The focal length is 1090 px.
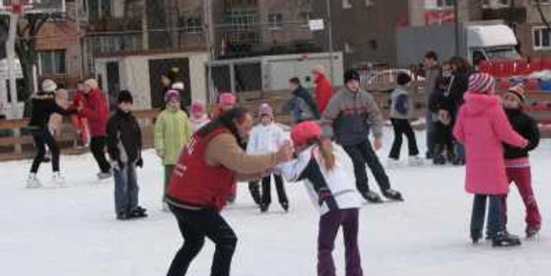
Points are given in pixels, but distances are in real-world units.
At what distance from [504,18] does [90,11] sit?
2009cm

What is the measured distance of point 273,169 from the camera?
21.0 ft

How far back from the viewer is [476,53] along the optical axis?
117 ft

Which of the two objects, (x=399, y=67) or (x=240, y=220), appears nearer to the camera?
(x=240, y=220)

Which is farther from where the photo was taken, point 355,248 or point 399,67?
point 399,67

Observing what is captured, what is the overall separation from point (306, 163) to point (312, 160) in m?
0.04

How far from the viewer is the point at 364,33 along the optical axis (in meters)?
53.4

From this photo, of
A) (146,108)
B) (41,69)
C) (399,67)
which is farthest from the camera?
(41,69)

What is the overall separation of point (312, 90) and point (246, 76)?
18.5ft

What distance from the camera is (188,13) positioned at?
50.8 m

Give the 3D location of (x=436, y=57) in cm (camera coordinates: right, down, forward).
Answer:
(232, -115, 1574)

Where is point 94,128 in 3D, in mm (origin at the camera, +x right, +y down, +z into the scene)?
(-2681, -134, 16109)

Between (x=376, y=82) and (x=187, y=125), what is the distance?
741 inches

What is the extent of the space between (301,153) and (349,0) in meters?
48.5

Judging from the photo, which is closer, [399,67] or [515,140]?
[515,140]

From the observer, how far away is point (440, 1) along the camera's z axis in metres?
54.1

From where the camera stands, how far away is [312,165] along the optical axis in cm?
674

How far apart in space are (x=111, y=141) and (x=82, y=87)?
5844 mm

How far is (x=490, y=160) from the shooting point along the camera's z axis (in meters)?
8.33

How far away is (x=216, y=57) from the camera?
36.9 meters

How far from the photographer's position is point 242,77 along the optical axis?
31172 millimetres

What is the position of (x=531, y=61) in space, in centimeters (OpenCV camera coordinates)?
(652, -193, 2775)

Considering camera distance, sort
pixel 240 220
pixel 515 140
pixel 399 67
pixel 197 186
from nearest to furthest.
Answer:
pixel 197 186
pixel 515 140
pixel 240 220
pixel 399 67
